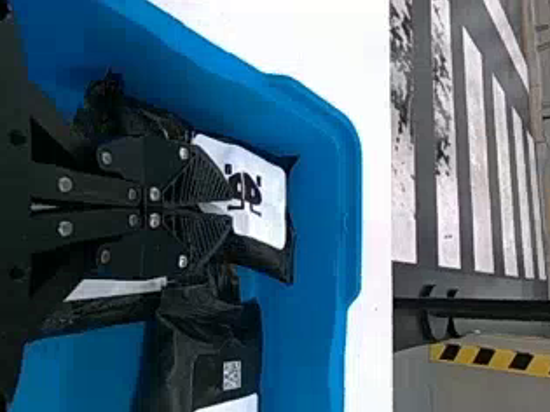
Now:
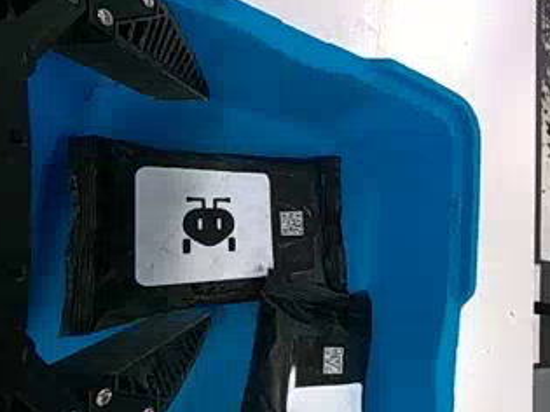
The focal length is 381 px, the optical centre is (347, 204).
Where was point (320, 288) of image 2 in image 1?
[215, 302]
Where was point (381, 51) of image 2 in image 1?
[264, 63]
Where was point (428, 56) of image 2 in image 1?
[306, 73]
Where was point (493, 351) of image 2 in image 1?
[362, 346]
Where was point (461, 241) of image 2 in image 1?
[348, 250]
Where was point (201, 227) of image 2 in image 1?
moved
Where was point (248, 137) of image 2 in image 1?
hidden
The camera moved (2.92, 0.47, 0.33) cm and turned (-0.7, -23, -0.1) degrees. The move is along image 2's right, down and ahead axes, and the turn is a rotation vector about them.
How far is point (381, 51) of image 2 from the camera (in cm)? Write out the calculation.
Same point in image 1: (264, 63)
Lens distortion: small
With the camera's turn undone = (264, 63) rotated by (0.7, 23, 0.1) degrees = (419, 58)
Shift in x = 419 - 381 = 38 px
Pixels from centre = 419 - 347 = 72 px
Depth = (focal length * move right - pixels from centre * move ahead) / shift = (381 * 2.92 - 72 * 0.33) / 38 = (1112.52 - 23.76) / 38 = 1088.76 / 38 = 28.7 cm
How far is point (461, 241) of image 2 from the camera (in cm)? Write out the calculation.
Same point in image 1: (348, 250)
Lens distortion: small
With the camera's turn undone = (348, 250) rotated by (0.7, 23, 0.1) degrees = (510, 249)
Shift in x = 510 - 461 = 49 px
Pixels from centre = 510 - 347 = 163 px
Depth = (focal length * move right - pixels from centre * move ahead) / shift = (381 * 2.92 - 163 * 0.33) / 49 = (1112.52 - 53.79) / 49 = 1058.73 / 49 = 21.6 cm
